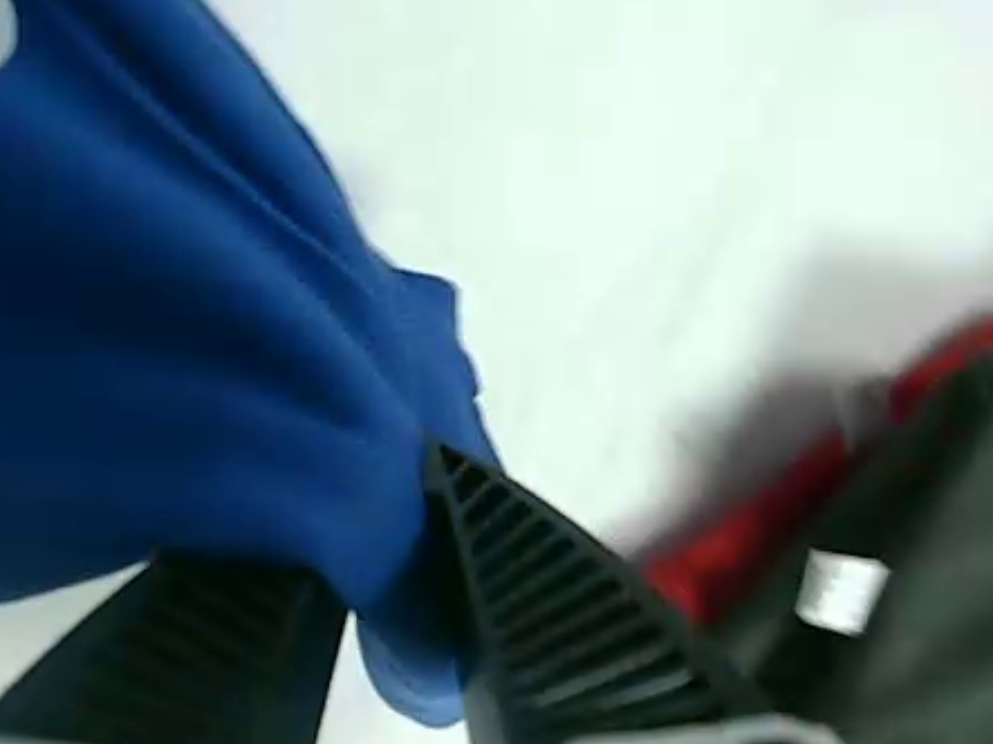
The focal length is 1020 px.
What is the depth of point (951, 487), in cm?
19.8
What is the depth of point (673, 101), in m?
0.226
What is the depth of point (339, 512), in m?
0.118
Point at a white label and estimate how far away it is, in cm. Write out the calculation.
Location: (832, 588)
Edge pixels: (830, 631), (851, 555)
Size in pixels = √((851 - 830)² + (631 - 555)²) = 79 px
Actual size ≈ 1.6 cm
Distance from the camera = focal length × actual size / size in pixels = 1020 × 1.6 / 79 = 20.7 cm
